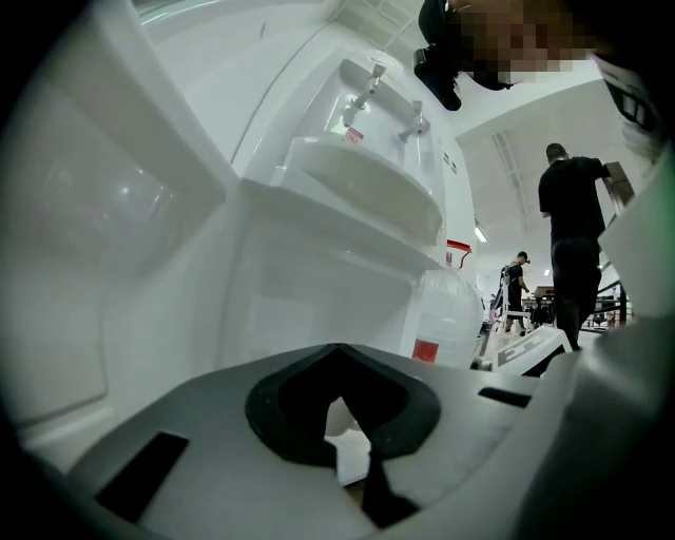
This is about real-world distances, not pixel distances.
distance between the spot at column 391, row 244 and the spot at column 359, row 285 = 3.1 inches.
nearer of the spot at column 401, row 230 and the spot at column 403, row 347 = The spot at column 401, row 230.
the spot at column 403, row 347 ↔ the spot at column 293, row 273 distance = 8.1 inches.
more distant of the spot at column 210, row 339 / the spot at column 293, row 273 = The spot at column 293, row 273.
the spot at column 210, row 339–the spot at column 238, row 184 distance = 5.1 inches.
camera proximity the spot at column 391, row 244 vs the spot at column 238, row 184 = The spot at column 238, row 184.
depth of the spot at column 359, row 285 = 9.1 inches.
